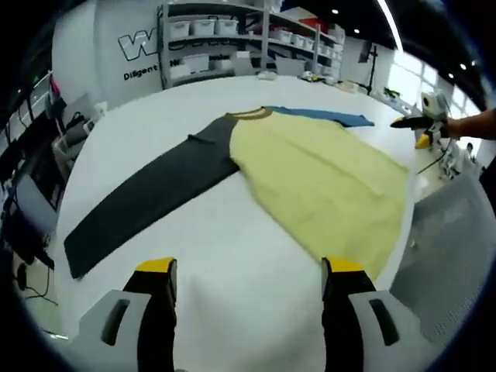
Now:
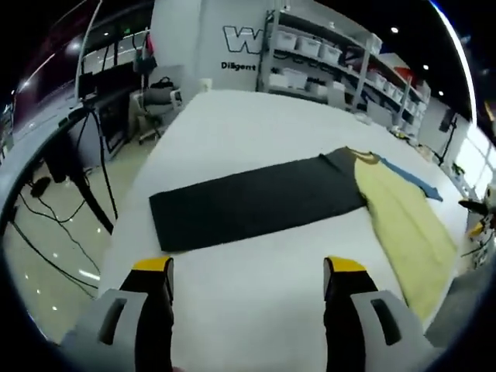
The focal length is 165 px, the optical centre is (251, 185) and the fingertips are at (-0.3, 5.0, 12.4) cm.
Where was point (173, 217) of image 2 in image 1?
[77, 251]
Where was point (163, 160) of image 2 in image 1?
[69, 205]
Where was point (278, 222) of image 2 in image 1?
[142, 220]
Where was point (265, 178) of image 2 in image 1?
[132, 186]
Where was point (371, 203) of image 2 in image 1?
[242, 165]
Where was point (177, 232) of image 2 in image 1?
[80, 262]
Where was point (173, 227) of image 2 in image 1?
[78, 259]
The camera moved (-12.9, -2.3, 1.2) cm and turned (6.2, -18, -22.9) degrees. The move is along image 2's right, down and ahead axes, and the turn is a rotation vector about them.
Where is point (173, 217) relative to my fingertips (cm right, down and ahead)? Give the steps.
Match in image 1: (77, 251)
Lens distortion: too large to triangulate
Depth ≈ 17.7 cm
Right of the camera ≈ -9.1 cm
Down from the camera ≈ 3.8 cm
Offset = (right, down, depth) - fingertips = (-9.1, 3.8, 17.7) - (-0.3, 5.0, 12.4) = (-8.8, -1.2, 5.3) cm
Between the fingers? no
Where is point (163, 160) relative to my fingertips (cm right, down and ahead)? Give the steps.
Match in image 1: (69, 205)
Lens distortion: too large to triangulate
Depth ≈ 26.0 cm
Right of the camera ≈ -15.6 cm
Down from the camera ≈ -4.4 cm
Offset = (right, down, depth) - fingertips = (-15.6, -4.4, 26.0) - (-0.3, 5.0, 12.4) = (-15.3, -9.4, 13.6) cm
Between the fingers? no
